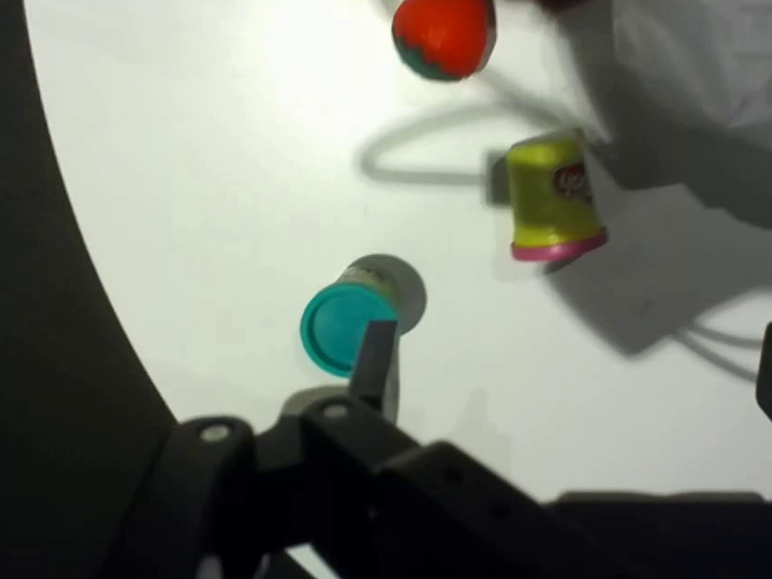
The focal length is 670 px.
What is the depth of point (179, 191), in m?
0.380
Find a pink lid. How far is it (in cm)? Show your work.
Location: (558, 249)
Opposite edges: (512, 256), (605, 242)
Apparent size = sqrt((605 - 512)^2 + (256 - 242)^2) = 94 px
True size: about 4.7 cm
Depth = focal length * true size / apparent size = 670 * 4.7 / 94 = 33.5 cm
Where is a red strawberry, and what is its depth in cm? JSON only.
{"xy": [445, 26], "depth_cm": 29.3}
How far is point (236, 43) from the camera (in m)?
0.352
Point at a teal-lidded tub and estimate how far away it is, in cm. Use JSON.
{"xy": [341, 325], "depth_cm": 34.1}
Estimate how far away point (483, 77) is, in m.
0.352
